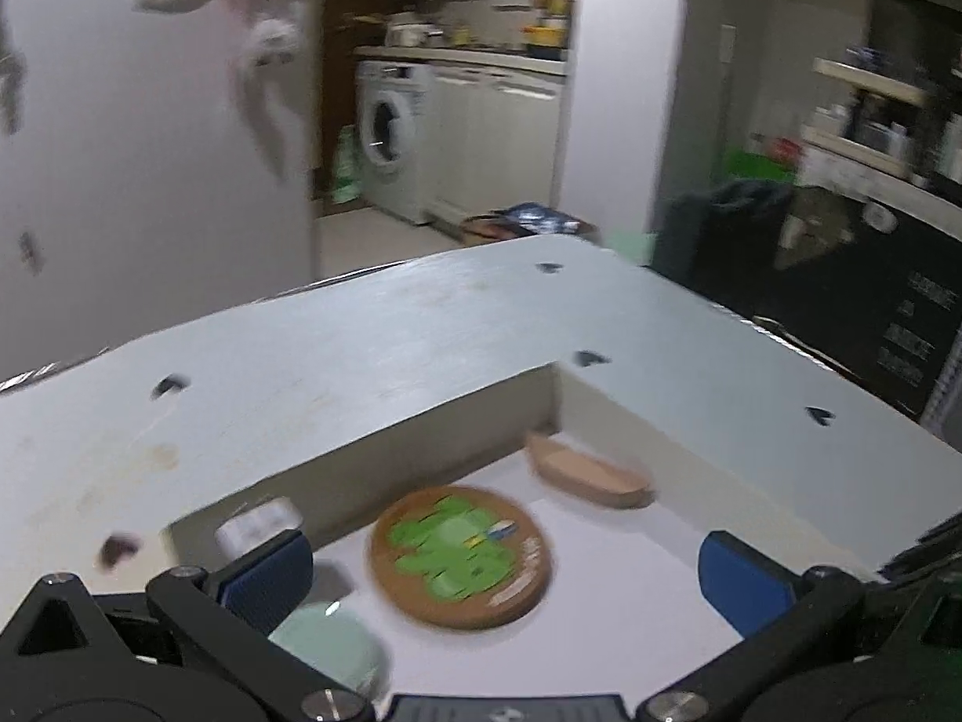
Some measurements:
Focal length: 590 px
**Question:** From this photo, how wide is the cork coaster at pixel <460, 558> in metres?
**Answer:** Around 0.10 m

**Question:** Given the cork coaster at pixel <460, 558> and the washing machine at pixel <390, 90>, return the one closer to the camera.
**Answer:** The cork coaster

**Question:** I'm wondering how far the cork coaster at pixel <460, 558> is from the washing machine at pixel <390, 90>. Use metres.
**Answer:** Around 2.81 m

